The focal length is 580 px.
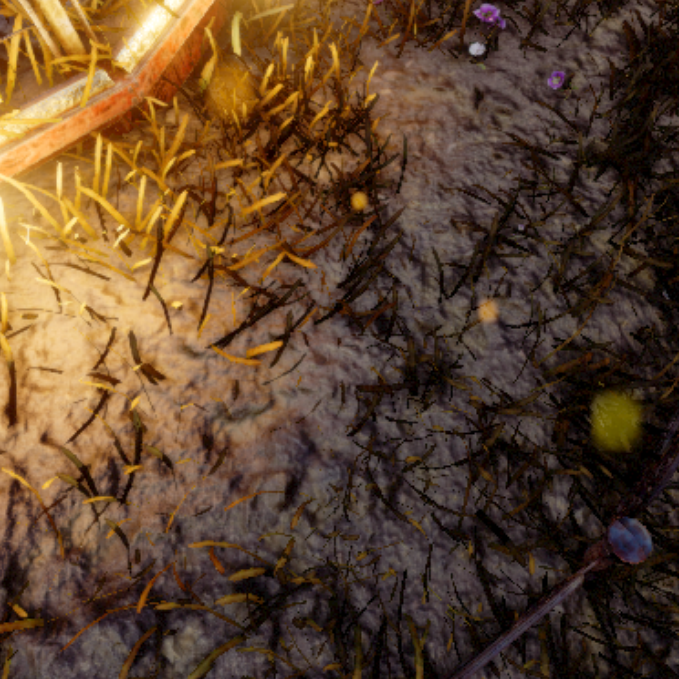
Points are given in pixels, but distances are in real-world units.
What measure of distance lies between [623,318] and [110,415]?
2761 mm

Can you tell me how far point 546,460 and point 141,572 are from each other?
1.86 meters

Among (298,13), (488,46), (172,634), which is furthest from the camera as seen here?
(298,13)

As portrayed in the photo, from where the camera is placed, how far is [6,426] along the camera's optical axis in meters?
2.85

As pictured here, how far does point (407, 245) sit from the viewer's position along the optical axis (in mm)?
3567

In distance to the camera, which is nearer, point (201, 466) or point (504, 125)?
point (201, 466)

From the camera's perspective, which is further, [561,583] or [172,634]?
[561,583]

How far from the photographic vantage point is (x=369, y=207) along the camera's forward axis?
3.76 metres

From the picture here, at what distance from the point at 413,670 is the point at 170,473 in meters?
1.37

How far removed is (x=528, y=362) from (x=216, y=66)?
3.18 m

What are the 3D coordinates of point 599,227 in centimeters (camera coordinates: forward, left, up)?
(332, -158, 68)

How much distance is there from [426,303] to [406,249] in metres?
0.44

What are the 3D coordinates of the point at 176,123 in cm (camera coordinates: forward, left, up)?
(378, 105, 142)

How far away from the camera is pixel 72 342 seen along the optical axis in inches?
117

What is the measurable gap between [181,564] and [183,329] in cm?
103

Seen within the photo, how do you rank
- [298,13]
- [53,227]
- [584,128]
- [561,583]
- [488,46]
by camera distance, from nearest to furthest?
[561,583], [53,227], [584,128], [488,46], [298,13]

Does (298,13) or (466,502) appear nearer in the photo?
(466,502)

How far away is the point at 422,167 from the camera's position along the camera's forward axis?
3976 mm

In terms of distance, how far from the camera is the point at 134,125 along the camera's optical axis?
3897 mm

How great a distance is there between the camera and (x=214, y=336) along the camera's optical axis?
9.90 ft

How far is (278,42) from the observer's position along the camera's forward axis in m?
4.42

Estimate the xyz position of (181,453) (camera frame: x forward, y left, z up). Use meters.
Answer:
(2.79, 0.67, -0.47)

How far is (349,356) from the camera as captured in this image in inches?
123
